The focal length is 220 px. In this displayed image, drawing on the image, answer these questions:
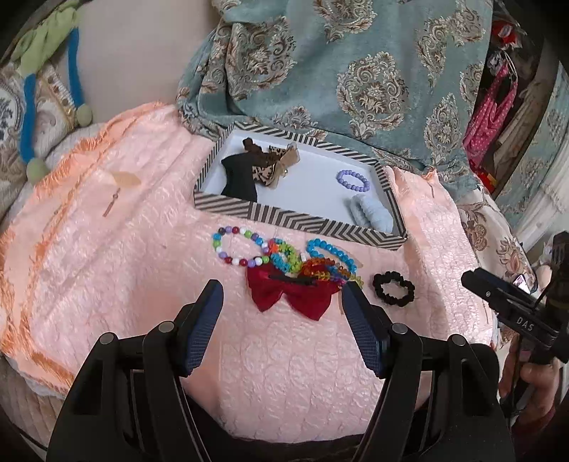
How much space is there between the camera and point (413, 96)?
0.412 metres

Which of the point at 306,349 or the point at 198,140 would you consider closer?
the point at 306,349

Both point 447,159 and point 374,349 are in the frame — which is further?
point 447,159

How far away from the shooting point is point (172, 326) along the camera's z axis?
7.2cm

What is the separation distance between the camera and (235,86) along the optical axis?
40.1 cm

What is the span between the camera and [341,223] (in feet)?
0.955

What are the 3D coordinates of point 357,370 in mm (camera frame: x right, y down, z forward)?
(86, 156, 201)

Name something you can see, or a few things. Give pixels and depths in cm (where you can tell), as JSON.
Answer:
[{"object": "purple bead bracelet", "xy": [353, 180]}, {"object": "black scrunchie", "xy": [394, 289], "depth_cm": 28.0}, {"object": "striped tray", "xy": [295, 222], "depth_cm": 29.6}, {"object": "red bow", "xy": [292, 293], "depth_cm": 23.6}, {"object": "light blue scrunchie", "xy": [372, 211], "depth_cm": 32.5}, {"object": "blue bracelet", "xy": [333, 250]}]

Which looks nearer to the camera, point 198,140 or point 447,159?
point 198,140

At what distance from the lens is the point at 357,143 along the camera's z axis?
1.659 ft

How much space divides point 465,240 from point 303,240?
46.5cm

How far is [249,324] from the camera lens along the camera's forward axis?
0.213 m

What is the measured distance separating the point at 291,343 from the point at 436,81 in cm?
69.5

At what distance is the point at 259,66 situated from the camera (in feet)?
1.340

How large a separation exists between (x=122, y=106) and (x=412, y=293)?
2.728 feet

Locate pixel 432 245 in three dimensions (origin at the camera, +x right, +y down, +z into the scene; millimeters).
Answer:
(307, 26, 370)

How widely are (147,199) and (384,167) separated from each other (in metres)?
0.488

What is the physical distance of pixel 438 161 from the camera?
578mm
